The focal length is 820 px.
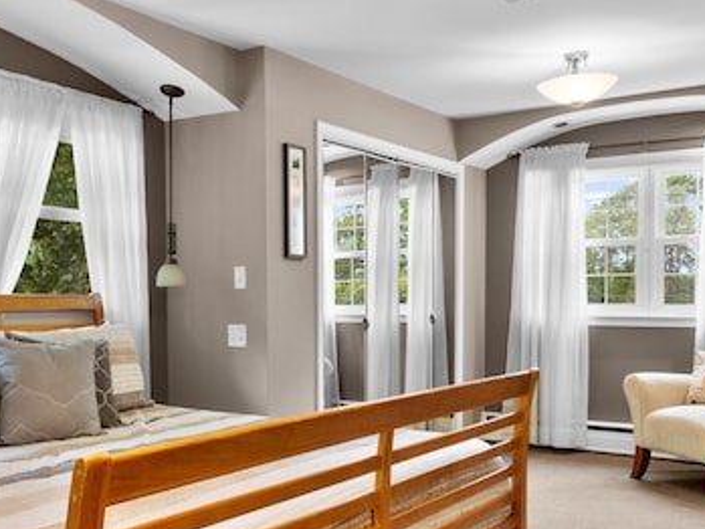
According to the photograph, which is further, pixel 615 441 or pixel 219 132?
pixel 615 441

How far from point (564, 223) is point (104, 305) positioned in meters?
3.59

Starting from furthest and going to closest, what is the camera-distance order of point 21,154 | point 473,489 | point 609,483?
point 609,483 → point 21,154 → point 473,489

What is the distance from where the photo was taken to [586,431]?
20.2 feet

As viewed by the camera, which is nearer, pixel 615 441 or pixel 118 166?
pixel 118 166

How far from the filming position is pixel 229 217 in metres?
4.17

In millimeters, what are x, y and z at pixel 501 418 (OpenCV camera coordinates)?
(472, 496, 2673)

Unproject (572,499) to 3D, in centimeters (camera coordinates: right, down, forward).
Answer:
(123, 133, 474)

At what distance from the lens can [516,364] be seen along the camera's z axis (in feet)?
20.7

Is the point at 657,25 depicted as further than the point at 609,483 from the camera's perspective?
No

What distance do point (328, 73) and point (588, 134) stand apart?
99.6 inches

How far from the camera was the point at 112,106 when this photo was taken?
13.3ft

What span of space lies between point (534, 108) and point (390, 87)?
127cm

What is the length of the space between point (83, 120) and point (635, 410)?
371 cm

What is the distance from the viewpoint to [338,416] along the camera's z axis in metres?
1.76

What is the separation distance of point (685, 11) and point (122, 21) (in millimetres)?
2533

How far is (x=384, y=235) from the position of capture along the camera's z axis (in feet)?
18.5

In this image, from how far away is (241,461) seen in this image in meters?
1.49

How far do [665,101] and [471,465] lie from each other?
383 centimetres

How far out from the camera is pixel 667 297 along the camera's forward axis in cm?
608

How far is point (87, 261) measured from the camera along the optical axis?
3935 mm

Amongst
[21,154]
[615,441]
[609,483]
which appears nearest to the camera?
[21,154]

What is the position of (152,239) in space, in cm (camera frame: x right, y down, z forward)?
(-109, -14, 434)
